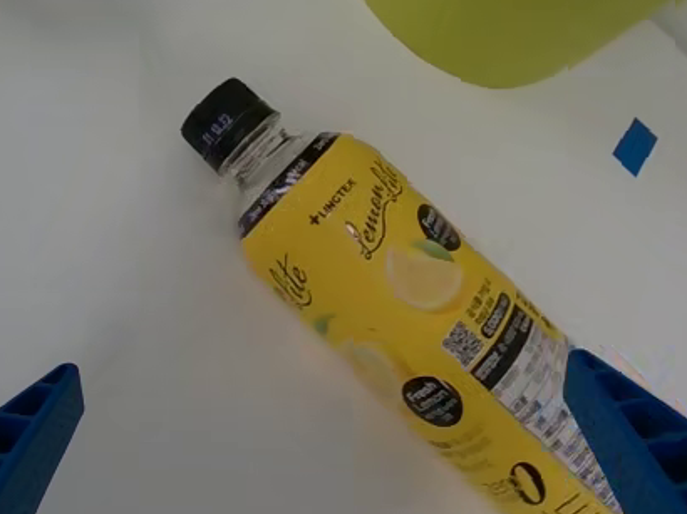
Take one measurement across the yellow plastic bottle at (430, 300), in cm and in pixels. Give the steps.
Real span: about 6.0 cm
Edge pixels: (357, 374), (477, 253)
Apparent span = sqrt((477 - 357)^2 + (374 - 253)^2) = 170 px
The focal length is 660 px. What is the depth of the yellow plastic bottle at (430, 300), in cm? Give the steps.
Depth = focal length * real span / apparent span = 660 * 6.0 / 170 = 23.3 cm
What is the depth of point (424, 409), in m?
0.222
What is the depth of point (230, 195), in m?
0.270
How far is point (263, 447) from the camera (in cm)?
23.9
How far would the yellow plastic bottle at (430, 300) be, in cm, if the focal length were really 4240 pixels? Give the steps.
Depth = focal length * real span / apparent span = 4240 * 6.0 / 170 = 149.6 cm
